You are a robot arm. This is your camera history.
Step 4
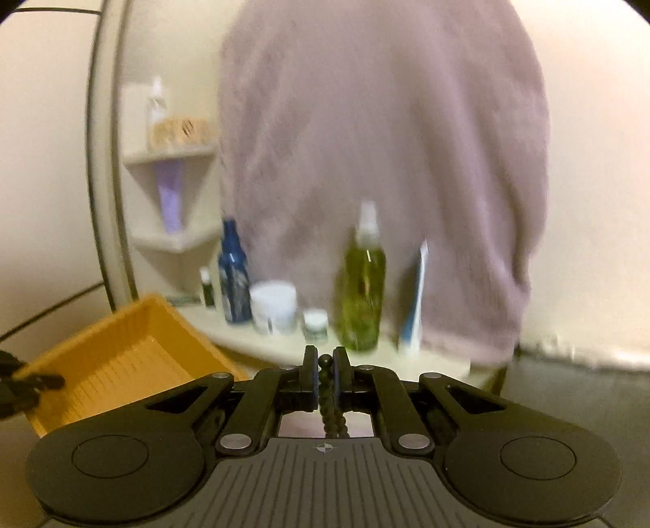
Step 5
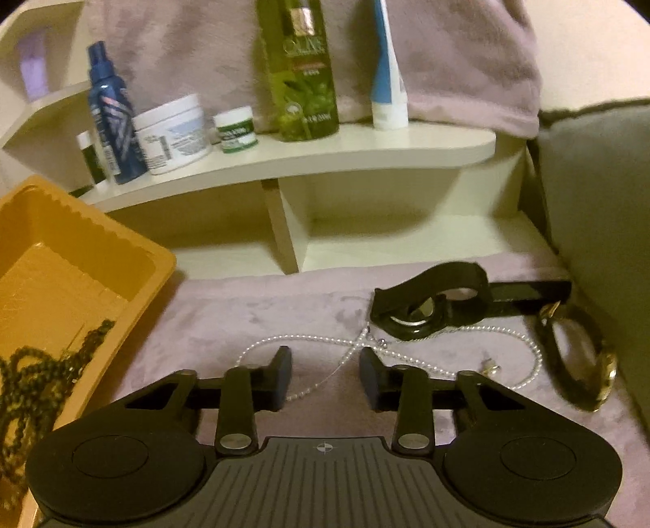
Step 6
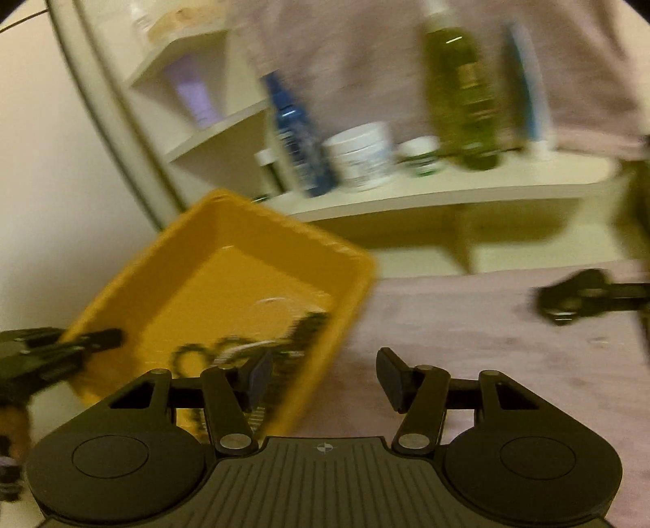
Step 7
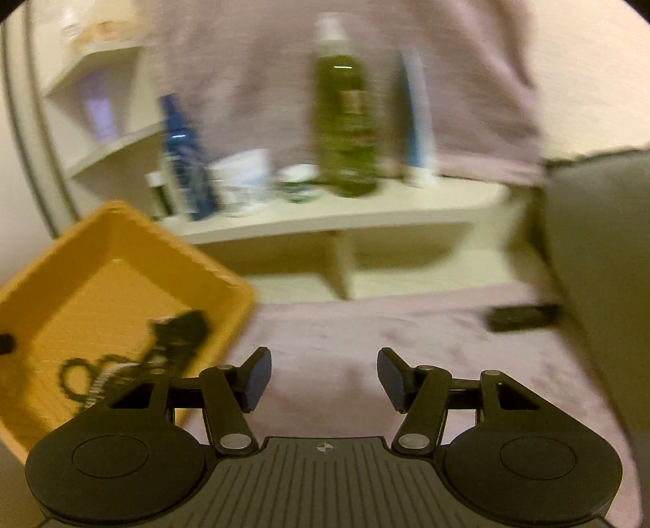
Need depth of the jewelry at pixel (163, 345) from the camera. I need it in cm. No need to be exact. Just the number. 26
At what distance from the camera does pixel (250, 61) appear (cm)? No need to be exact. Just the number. 25
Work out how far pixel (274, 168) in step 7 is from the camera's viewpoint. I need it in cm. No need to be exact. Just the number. 32
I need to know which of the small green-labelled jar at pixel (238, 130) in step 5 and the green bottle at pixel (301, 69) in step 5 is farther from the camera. small green-labelled jar
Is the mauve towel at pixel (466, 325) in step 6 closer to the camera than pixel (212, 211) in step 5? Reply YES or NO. YES
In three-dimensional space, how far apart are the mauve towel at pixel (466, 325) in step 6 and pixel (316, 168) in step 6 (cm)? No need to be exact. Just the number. 22
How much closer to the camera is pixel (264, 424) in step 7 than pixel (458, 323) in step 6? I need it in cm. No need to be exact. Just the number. 4
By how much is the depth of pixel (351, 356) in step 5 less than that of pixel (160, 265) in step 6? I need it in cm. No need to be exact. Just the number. 10
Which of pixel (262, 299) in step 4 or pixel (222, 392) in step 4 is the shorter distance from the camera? pixel (222, 392) in step 4
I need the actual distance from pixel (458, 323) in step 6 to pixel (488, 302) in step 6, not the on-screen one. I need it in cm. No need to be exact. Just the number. 4
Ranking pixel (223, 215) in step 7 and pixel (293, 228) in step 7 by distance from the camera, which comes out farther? pixel (223, 215) in step 7
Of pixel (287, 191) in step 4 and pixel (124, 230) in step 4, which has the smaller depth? pixel (287, 191) in step 4
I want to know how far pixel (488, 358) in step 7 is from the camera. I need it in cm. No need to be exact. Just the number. 21
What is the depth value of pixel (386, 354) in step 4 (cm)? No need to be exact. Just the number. 37
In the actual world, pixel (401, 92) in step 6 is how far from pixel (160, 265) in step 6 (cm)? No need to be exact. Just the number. 30
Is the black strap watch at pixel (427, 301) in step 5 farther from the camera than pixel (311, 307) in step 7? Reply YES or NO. NO
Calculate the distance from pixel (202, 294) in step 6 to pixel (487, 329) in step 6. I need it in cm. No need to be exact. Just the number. 29
